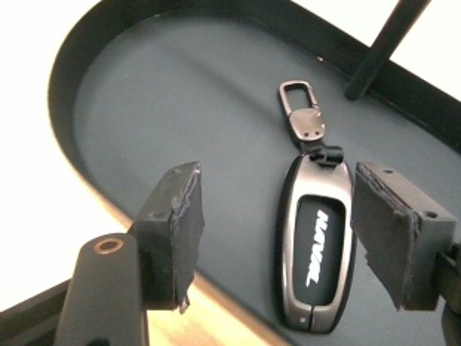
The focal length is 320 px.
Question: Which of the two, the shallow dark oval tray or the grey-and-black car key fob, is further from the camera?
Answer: the shallow dark oval tray

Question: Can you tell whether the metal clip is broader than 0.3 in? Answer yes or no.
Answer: yes

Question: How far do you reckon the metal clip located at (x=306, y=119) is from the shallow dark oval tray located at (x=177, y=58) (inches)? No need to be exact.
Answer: 4 in

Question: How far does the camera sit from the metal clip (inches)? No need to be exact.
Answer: 8 in

